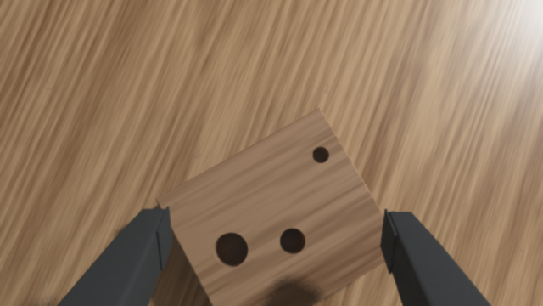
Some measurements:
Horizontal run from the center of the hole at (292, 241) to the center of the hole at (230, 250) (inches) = 0.9 in
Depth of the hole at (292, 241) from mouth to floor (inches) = 0.6 in
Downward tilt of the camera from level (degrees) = 81 degrees
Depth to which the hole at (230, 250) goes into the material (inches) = 0.5 in
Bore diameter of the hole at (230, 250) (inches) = 0.5 in
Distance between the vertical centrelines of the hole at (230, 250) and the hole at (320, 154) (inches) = 1.9 in
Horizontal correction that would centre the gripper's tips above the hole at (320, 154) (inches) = 1.3 in
